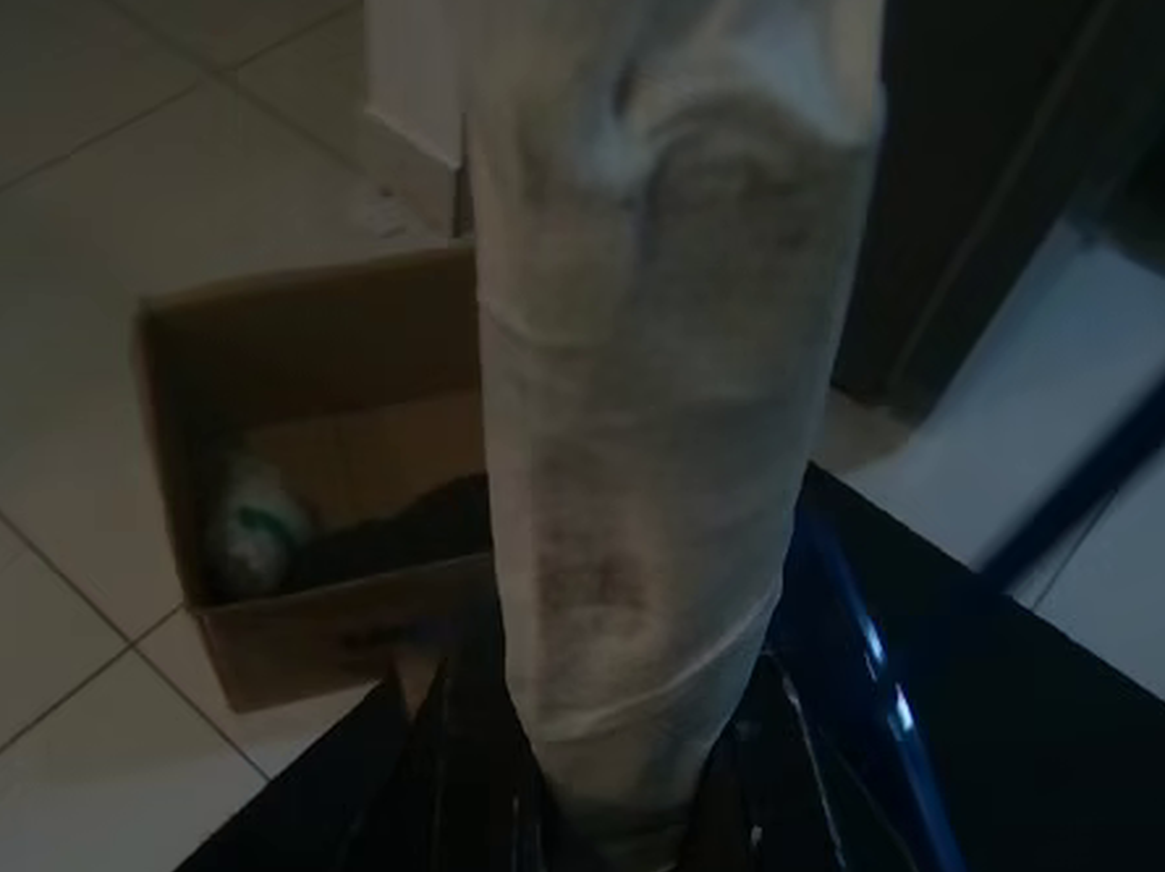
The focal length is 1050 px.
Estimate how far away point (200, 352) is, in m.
0.81
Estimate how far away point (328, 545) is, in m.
0.82
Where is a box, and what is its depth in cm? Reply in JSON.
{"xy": [349, 362], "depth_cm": 86.8}
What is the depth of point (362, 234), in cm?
104.6
